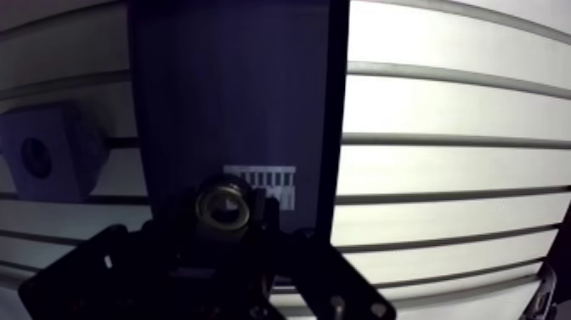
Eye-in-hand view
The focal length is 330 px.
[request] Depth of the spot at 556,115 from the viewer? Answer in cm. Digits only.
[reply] 21.6
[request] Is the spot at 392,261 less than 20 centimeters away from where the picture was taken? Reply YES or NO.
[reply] NO
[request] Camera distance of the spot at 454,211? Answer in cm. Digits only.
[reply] 25.6
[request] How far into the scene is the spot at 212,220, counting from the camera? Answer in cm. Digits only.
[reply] 17.4
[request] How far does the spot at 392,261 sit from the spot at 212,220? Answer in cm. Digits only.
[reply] 18.2
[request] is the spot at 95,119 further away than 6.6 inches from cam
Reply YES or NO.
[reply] YES
